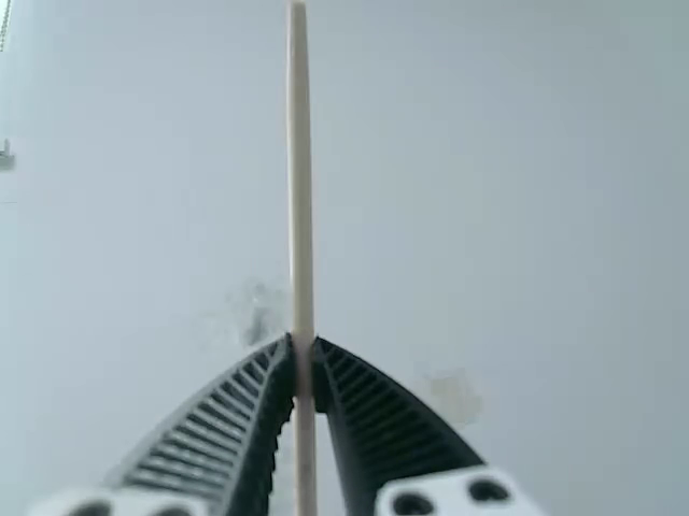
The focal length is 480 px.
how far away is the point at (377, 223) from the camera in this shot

50.4 centimetres

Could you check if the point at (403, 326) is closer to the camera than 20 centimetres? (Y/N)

N

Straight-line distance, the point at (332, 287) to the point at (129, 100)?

30.5 centimetres

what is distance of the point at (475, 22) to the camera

53.1 centimetres

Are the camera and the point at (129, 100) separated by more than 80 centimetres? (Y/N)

N

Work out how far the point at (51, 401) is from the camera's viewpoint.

49.3 centimetres

